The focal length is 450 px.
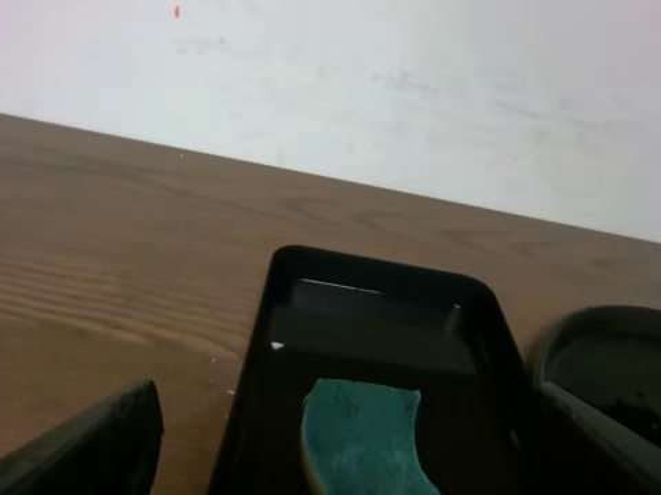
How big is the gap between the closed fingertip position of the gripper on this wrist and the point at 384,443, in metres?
0.169

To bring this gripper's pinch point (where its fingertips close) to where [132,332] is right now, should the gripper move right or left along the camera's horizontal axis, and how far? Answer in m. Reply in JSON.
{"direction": "left", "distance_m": 0.142}

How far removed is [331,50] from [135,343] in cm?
37.6

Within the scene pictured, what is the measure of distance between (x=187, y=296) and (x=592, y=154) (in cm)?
52.0

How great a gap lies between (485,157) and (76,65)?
1.671 feet

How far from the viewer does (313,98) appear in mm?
538

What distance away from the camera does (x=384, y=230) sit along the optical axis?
1.674 ft

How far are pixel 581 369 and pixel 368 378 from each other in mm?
184

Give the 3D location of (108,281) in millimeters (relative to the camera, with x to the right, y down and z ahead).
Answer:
(-175, 27, 358)

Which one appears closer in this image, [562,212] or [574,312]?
[574,312]

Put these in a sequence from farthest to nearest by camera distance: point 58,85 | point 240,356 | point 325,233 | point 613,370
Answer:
point 58,85 → point 325,233 → point 613,370 → point 240,356

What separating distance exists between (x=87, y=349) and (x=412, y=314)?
248 millimetres

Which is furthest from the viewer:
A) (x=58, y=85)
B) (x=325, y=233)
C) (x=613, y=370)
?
(x=58, y=85)

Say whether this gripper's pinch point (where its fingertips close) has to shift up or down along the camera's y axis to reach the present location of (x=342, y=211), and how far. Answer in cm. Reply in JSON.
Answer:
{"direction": "up", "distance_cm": 7.7}

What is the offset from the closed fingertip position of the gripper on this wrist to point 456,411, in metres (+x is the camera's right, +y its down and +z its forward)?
(0.085, 0.080, 0.211)

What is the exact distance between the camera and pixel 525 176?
584 millimetres

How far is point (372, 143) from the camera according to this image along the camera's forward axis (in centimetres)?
56.7

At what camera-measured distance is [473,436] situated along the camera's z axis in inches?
11.47

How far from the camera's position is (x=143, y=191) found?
0.480 metres

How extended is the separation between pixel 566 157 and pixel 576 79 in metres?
0.098

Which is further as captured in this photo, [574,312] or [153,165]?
[153,165]

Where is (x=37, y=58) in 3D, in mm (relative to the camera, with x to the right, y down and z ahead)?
(-340, -221, 528)

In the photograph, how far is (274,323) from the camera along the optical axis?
13.59 inches

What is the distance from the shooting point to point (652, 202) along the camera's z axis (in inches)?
23.51

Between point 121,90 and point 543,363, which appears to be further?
point 121,90

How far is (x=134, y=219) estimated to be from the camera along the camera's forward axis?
43.6 centimetres

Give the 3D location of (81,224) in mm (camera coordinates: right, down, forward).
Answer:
(-225, -21, 412)
